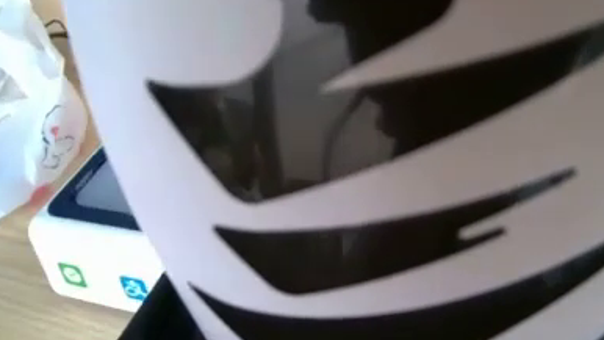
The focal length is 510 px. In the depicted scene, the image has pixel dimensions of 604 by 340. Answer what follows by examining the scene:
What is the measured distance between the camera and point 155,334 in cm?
8.7

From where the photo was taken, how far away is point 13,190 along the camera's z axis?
0.38m

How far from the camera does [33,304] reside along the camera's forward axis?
11.55 inches

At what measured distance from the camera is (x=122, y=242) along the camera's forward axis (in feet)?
0.77

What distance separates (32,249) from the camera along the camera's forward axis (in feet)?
1.10

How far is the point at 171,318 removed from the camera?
0.09 meters

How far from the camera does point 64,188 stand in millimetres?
268

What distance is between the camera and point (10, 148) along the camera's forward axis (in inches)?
15.25
